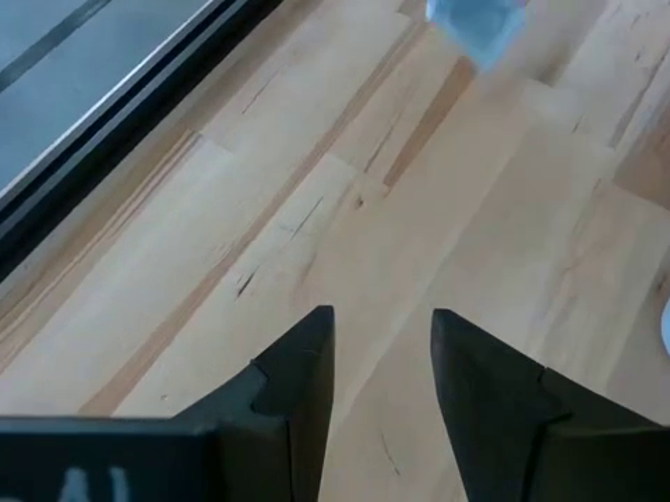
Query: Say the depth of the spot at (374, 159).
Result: 10.0 inches
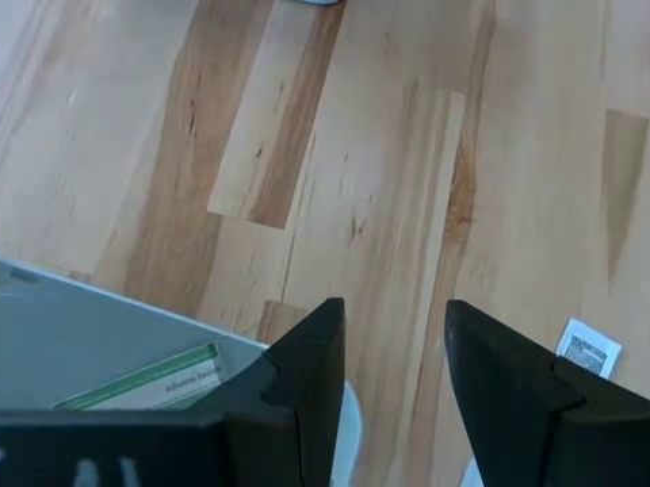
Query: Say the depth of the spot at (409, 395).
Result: 8.9 inches
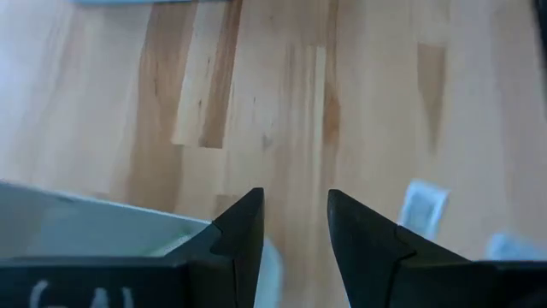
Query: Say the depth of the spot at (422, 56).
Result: 10.9 inches
